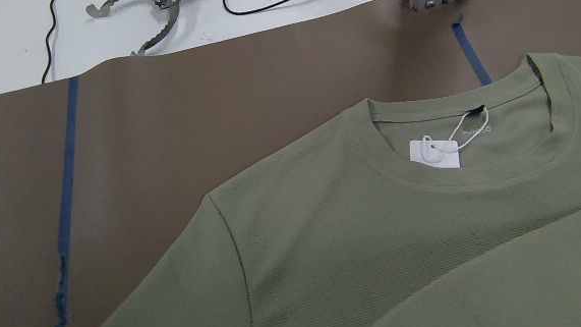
depth of the white tag (meters): 0.402
the white tag max extent (meters): 0.040
